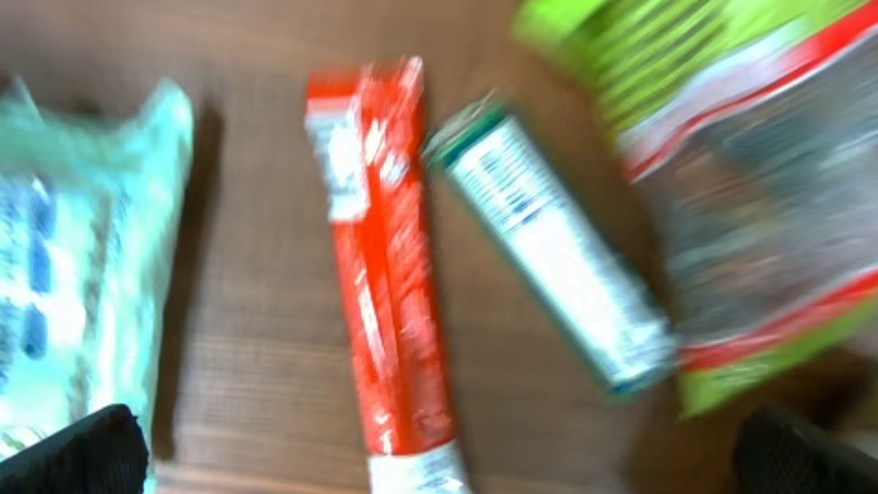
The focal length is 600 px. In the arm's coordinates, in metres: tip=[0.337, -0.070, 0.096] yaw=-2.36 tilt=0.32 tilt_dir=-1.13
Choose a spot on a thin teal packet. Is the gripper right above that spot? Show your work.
Thin teal packet: at (23, 196)
Going straight down, the gripper lands at: (407, 286)
Offset right in the picture ≈ -0.098 m
Offset up in the picture ≈ 0.031 m
Picture right, in the arm's axes = (cos(yaw), sin(yaw)) = (cos(-2.36), sin(-2.36)) = (-0.710, -0.704)
Picture up, in the arm's axes = (-sin(yaw), cos(yaw)) = (0.704, -0.710)
Move = offset right · picture right + offset up · picture up = -0.098 · (-0.710, -0.704) + 0.031 · (0.704, -0.710) = (0.091, 0.047) m
Target = tip + move = (0.337, -0.070) + (0.091, 0.047) = (0.428, -0.023) m
Length of the move = √(0.091² + 0.047²) = 0.102 m
Lined up (within 0.02 m)? 0.102 ≥ 0.02, so no
